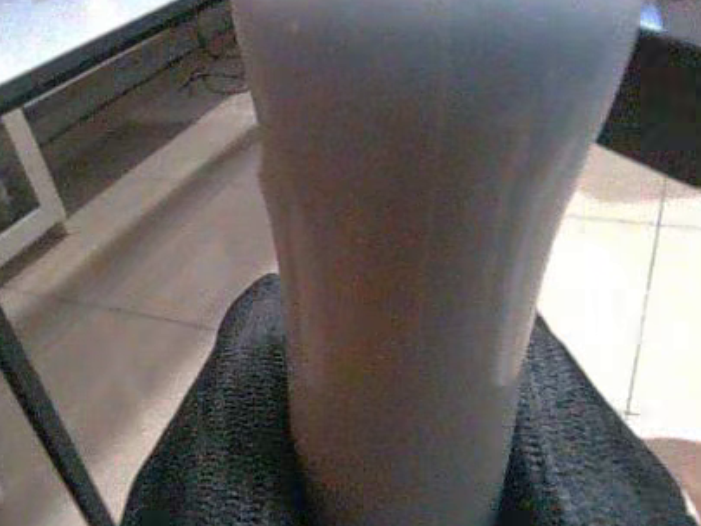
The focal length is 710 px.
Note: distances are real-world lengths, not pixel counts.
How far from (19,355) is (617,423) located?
69.2cm

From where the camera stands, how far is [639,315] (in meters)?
1.13

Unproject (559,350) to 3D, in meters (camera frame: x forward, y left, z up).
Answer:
(0.075, -0.022, -0.009)

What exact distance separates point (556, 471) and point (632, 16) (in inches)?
1.65

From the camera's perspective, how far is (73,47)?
0.63m

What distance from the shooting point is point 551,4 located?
5.9 centimetres

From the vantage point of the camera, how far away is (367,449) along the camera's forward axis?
58mm

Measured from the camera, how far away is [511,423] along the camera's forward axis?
61 mm

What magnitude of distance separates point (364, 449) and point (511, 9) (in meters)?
0.04

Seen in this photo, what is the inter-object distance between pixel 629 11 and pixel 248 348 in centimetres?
4.8

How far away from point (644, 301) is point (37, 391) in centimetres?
90.8

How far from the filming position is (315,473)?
6.2cm

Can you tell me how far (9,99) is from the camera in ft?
1.93

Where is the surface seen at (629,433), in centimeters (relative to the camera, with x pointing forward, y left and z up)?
(6.9, -2.6, -1.6)

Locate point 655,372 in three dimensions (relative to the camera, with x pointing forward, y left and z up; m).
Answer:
(1.027, -0.432, -0.157)

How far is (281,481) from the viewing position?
60mm

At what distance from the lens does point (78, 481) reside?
76.0 cm
